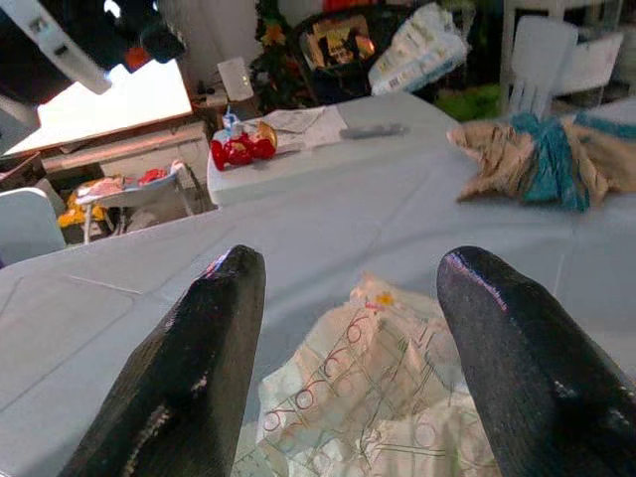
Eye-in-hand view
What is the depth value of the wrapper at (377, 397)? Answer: That's 14.5 cm.
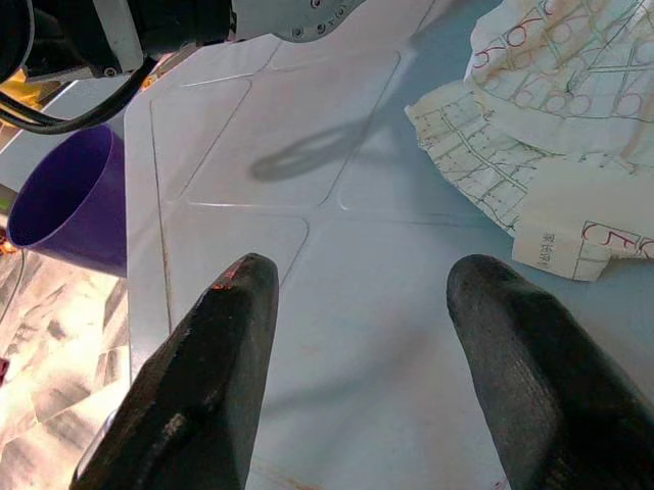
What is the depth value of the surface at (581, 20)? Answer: That's 14.6 cm.
